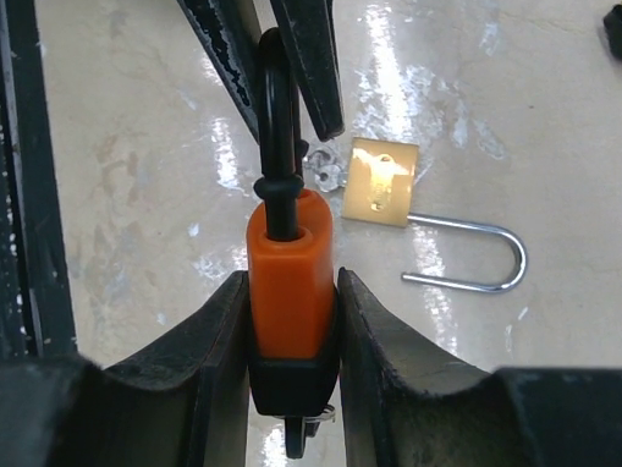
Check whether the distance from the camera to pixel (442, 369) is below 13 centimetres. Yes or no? yes
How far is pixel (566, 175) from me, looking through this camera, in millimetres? 324 millimetres
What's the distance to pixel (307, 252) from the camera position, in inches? 4.0 inches
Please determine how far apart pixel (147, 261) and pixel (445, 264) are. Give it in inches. 8.6 inches
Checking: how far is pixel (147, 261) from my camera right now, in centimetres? 36.1 centimetres
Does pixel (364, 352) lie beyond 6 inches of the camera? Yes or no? no
